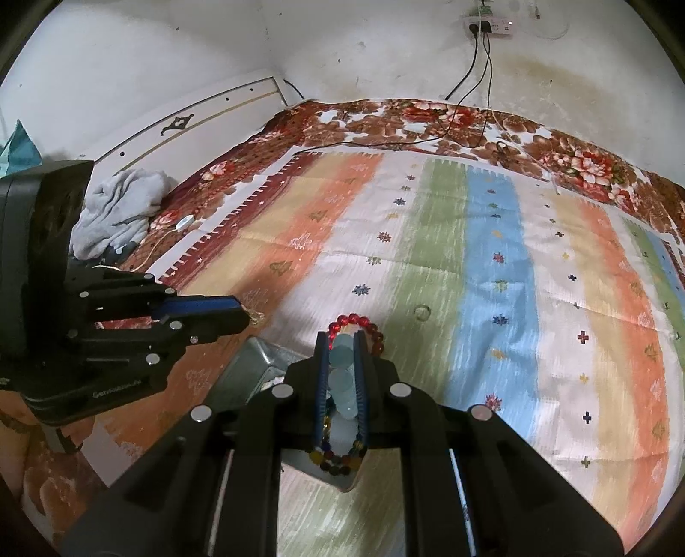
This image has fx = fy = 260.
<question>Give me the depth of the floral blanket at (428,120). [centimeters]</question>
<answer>around 78.8 cm</answer>
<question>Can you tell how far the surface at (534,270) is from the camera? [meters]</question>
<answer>around 0.325 m</answer>
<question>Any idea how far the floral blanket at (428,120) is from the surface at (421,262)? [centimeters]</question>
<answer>around 70.8 cm</answer>
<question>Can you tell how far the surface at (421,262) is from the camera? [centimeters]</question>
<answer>around 37.1 cm</answer>
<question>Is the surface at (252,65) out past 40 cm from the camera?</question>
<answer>yes</answer>
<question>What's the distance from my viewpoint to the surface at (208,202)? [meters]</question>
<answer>around 0.582 m</answer>
